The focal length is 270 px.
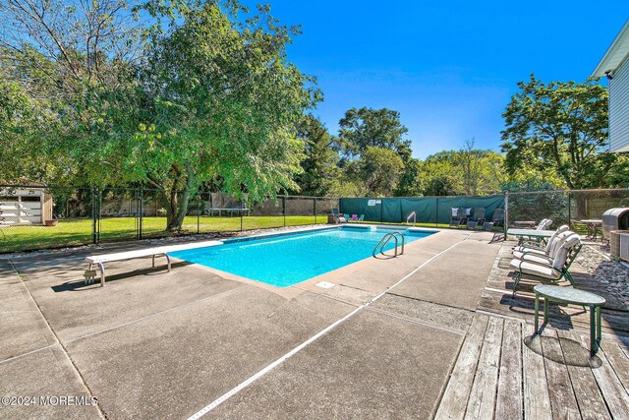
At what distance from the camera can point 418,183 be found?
24203 millimetres

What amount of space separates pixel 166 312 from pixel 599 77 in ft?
41.3

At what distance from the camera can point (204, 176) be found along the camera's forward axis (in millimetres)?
9750

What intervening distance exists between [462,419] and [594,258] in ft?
24.0

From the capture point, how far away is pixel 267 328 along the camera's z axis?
2.74 metres

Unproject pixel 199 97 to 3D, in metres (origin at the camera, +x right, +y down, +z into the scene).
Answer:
(-3.08, -2.98, 7.23)

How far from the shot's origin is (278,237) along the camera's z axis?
1108 centimetres

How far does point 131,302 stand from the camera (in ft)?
11.2

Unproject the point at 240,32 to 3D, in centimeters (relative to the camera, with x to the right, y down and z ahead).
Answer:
(-240, -573, 879)

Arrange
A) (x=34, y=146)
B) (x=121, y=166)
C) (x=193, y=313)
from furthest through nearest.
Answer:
(x=121, y=166)
(x=34, y=146)
(x=193, y=313)

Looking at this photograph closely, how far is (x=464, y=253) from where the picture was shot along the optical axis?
22.3 ft

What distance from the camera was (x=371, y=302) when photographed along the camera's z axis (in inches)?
135

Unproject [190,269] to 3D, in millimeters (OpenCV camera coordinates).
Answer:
(-2339, 1109, 5105)

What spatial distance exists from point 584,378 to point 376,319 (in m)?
1.61

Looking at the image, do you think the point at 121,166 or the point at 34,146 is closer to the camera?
the point at 34,146

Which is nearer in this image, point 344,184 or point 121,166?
point 121,166

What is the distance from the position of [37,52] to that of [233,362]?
9559 millimetres

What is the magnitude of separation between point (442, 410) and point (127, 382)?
2107 millimetres

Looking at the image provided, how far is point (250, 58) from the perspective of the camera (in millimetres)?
8039

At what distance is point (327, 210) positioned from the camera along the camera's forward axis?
21203 millimetres

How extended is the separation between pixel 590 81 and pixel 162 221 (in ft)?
83.8

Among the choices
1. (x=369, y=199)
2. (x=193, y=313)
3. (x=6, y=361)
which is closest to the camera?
(x=6, y=361)

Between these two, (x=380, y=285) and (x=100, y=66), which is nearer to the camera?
(x=380, y=285)
